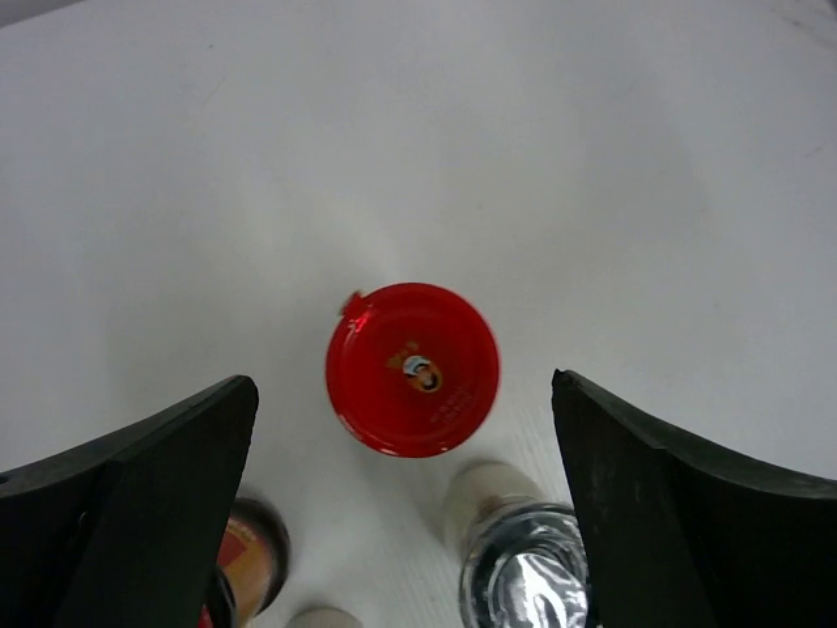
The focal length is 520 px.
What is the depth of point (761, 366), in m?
0.326
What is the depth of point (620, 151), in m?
0.348
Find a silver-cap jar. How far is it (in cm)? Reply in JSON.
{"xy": [515, 542], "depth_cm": 18.7}
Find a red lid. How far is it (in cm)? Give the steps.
Location: (413, 360)
Opposite edges: (403, 456), (422, 284)
Size in pixels = √((422 − 403)² + (456 − 284)²) = 173 px
Actual size ≈ 6.3 cm
Depth = focal length × actual size ÷ size in pixels = 520 × 6.3 ÷ 173 = 18.9 cm
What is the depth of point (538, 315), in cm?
32.9
